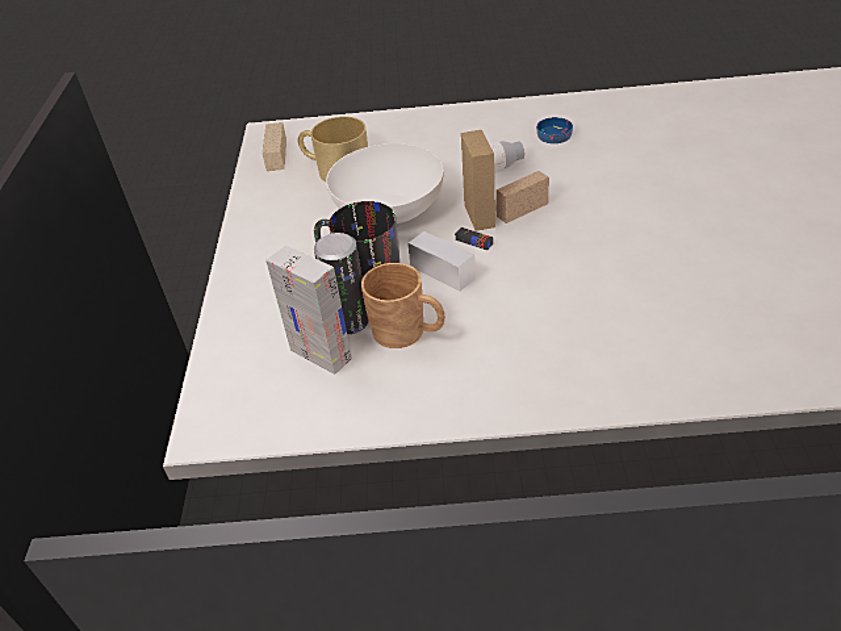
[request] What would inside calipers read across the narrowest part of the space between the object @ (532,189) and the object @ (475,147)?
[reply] 0.9 centimeters.
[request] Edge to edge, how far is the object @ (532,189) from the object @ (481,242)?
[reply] 5.3 centimeters.
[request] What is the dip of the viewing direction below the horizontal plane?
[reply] 42°.
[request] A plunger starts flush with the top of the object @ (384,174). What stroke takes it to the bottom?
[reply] 6.5 centimeters.
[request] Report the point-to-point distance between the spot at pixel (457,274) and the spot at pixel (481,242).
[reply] 10.0 centimeters.
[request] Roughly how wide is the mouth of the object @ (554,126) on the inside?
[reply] 6.0 centimeters.
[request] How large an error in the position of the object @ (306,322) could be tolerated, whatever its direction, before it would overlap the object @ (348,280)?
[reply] 2.3 centimeters.
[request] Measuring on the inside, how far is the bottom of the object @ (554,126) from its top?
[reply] 1.5 centimeters.
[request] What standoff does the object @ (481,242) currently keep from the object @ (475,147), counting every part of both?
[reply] 1.5 centimeters.
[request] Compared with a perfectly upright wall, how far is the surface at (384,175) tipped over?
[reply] 47°.
